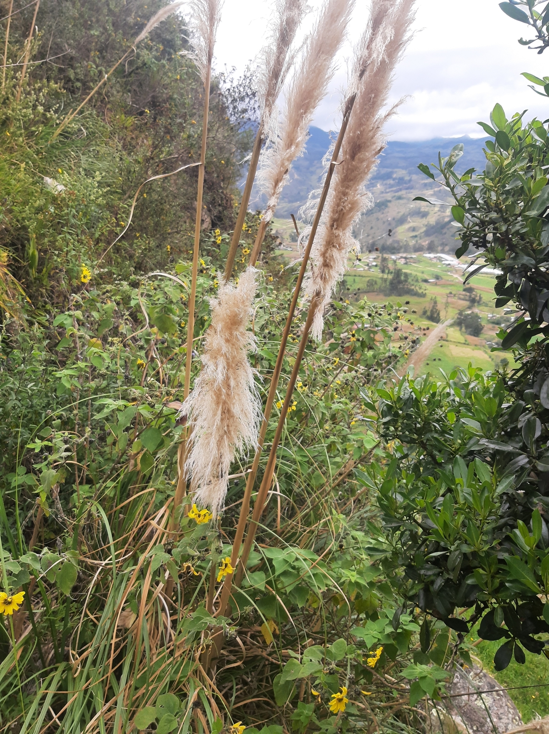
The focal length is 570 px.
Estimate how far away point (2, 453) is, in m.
1.776
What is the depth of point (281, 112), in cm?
131.4
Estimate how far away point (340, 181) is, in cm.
126.9
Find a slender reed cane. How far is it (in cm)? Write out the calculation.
Location: (275, 381)
Edges: (221, 612), (352, 95)
Apparent span = √((352 - 221)² + (612 - 95)²) = 533 px
Real span ≈ 125.0 cm
Distance from the camera = focal length × real span / apparent span = 570 × 125.0 / 533 = 133.7 cm
